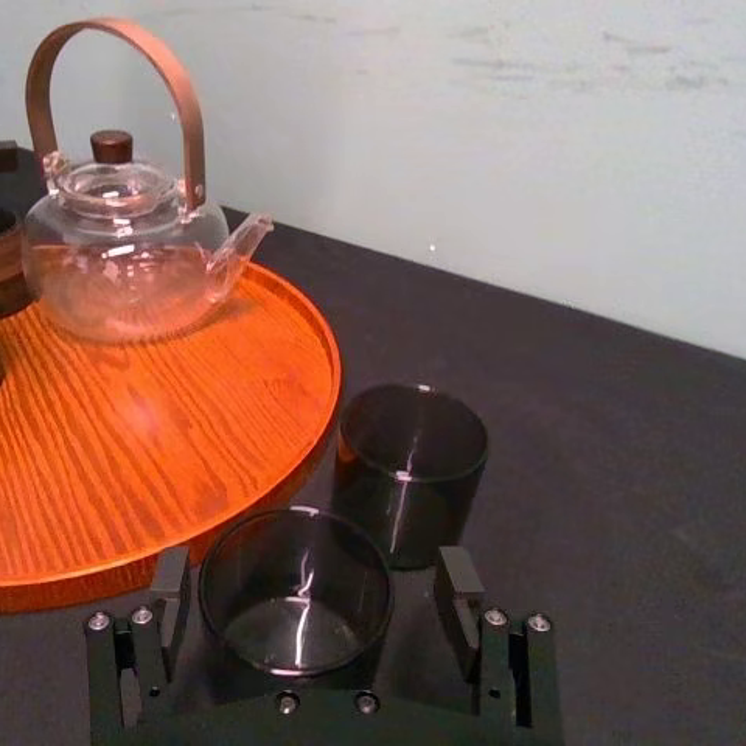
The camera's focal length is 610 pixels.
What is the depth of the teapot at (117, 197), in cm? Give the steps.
True span ≈ 19.3 cm
Endpoints: (35, 53), (192, 327)
Apparent span = √((192 − 35)² + (327 − 53)²) = 316 px
Depth = focal length × true span ÷ apparent span = 610 × 19.3 ÷ 316 = 37.3 cm
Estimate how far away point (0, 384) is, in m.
0.38
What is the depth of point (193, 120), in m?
0.36
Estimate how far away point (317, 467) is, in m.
0.33
